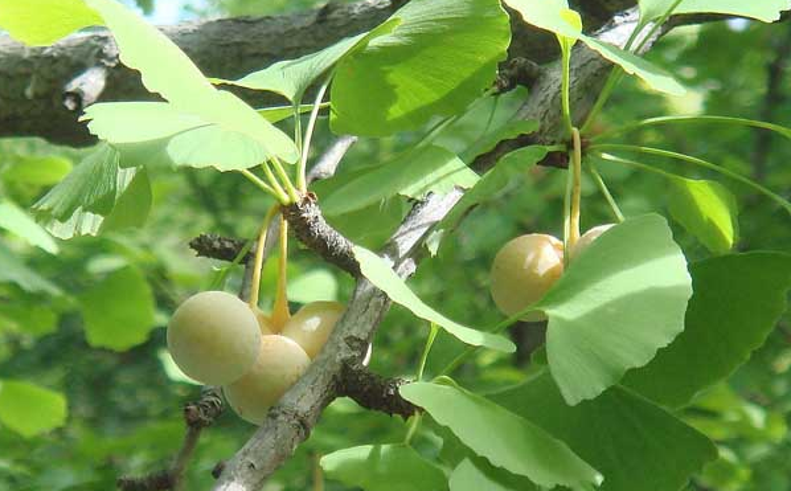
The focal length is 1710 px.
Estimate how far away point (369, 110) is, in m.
0.507
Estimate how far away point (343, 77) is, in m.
0.500
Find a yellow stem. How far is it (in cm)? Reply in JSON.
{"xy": [576, 188], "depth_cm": 49.7}
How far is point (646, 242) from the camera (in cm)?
42.8
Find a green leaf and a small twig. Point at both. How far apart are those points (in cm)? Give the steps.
Green leaf: at (615, 306), depth ≈ 41.7 cm
Small twig: at (320, 234), depth ≈ 48.1 cm
Difference across the image ≈ 7.7 cm
Depth difference = 48.1 - 41.7 = 6.4 cm
Straight-line distance = √(difference across the image² + depth difference²) = √(7.7² + 6.4²) = 10.0 cm
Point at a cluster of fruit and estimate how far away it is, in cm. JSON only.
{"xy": [248, 347], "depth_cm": 46.6}
